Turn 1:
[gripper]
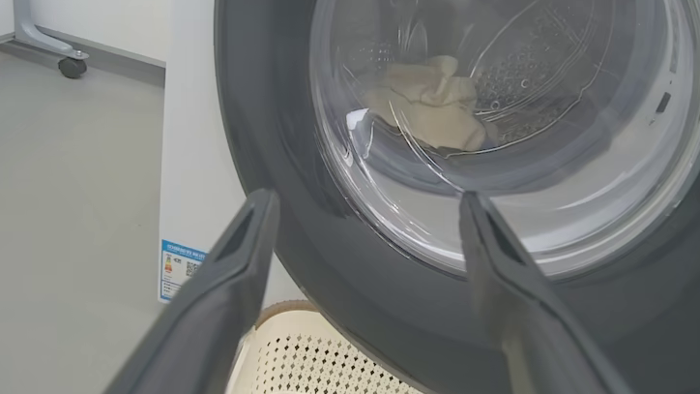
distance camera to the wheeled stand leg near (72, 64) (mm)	1189
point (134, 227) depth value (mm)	836
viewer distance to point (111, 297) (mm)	717
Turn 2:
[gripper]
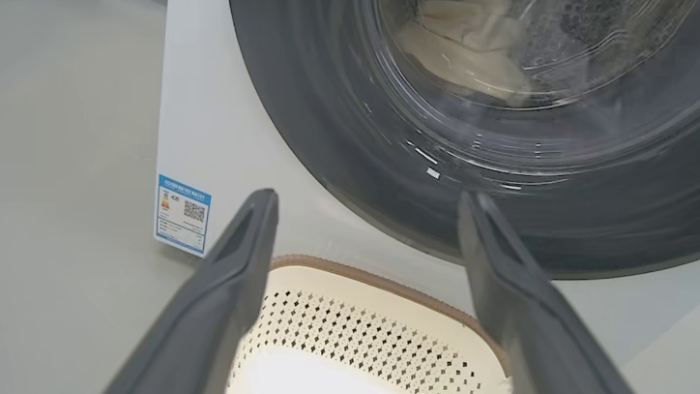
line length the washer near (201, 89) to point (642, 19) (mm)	404
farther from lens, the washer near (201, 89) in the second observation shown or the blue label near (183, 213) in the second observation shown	blue label
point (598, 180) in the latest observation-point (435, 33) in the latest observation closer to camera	point (598, 180) in the latest observation
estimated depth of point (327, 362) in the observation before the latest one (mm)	629
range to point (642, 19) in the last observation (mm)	367
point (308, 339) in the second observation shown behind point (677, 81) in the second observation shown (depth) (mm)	228
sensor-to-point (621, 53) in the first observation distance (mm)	423
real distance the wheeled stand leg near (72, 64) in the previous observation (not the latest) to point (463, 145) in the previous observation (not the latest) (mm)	1105
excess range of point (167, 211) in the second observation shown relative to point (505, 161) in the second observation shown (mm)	151
